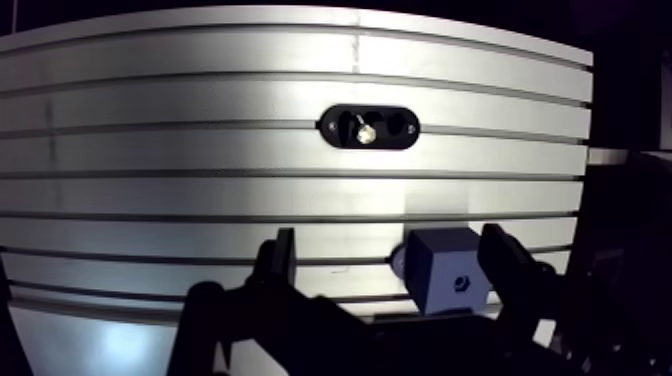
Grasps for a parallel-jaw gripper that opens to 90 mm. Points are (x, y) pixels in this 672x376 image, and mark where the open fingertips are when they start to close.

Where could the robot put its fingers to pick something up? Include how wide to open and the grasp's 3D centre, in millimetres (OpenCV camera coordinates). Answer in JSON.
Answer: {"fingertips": [[370, 158], [371, 101]], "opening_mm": 59, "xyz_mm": [50, -63, 385]}

